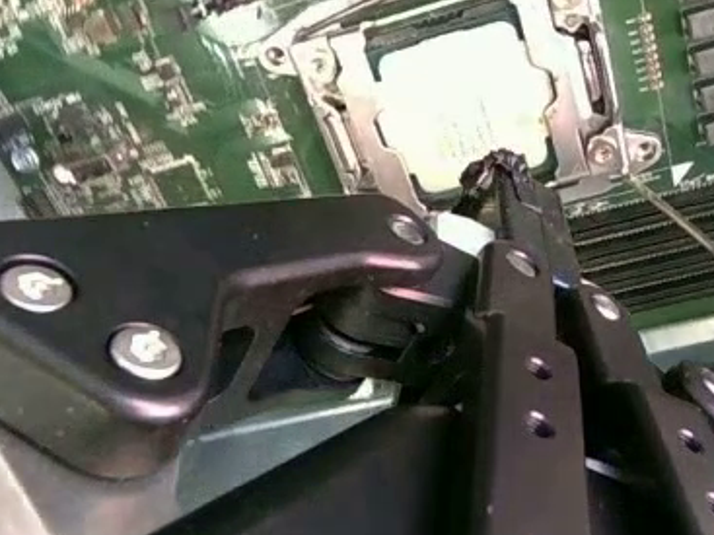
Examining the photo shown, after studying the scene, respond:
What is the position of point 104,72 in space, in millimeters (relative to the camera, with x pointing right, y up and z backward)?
(-73, 57, -234)

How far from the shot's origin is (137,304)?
8.3cm

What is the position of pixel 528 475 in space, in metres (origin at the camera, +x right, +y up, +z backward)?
(0.017, -0.021, -0.075)

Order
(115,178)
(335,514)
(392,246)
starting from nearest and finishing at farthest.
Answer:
(335,514) < (392,246) < (115,178)

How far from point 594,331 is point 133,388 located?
0.07 m

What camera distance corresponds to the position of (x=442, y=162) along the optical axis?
22.2cm

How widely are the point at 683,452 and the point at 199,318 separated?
5.8 centimetres

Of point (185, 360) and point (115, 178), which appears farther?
point (115, 178)

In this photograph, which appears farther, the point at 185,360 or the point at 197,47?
the point at 197,47

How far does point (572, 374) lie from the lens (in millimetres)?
97

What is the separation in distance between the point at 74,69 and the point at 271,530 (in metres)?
0.20

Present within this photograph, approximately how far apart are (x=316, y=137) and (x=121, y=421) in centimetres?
16.9

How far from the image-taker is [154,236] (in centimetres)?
9.3

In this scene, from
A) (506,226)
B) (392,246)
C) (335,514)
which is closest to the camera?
(335,514)

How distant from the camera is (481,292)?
0.365 ft

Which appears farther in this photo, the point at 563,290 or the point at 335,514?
the point at 563,290

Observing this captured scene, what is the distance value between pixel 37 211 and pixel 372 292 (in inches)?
7.14

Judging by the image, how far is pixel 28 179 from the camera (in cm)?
25.6

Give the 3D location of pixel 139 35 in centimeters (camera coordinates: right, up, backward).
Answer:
(-6.1, 6.6, -22.6)

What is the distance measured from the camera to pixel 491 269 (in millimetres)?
116

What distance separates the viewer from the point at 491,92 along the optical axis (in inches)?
8.24

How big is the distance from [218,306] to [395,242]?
0.109 feet

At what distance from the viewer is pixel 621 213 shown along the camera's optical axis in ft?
0.75
